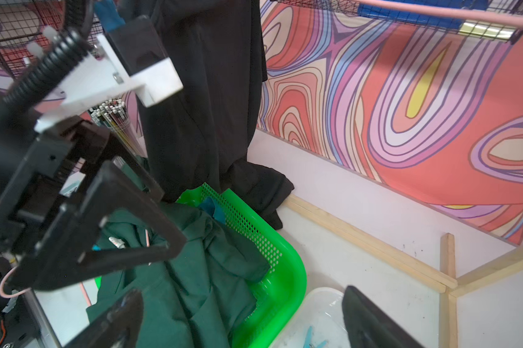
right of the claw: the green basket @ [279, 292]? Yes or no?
yes
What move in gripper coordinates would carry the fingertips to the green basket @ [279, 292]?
right: 6.3 cm; down: 25.0 cm; forward: 18.9 cm
